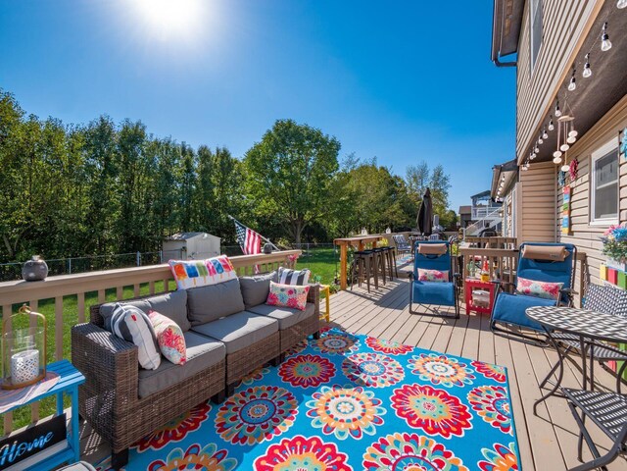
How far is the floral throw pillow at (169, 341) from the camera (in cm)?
199.6
